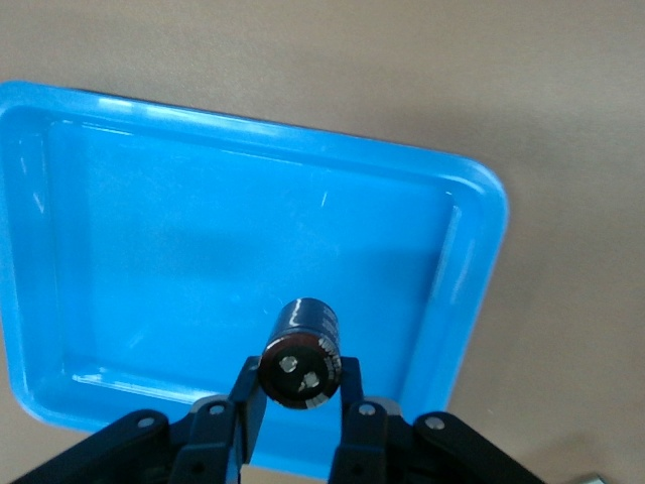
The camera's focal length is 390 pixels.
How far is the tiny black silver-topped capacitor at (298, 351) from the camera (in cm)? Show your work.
Physical size ~ 3.0 cm
Endpoints: (269, 339), (341, 370)
Size in pixels = sqrt((341 - 269)**2 + (370 - 339)**2) = 78 px
Distance from the camera = focal length * physical size / size in pixels = 390 * 3.0 / 78 = 15.0 cm
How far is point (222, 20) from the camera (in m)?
0.239
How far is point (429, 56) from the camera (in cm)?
23.7
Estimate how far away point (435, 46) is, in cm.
23.5
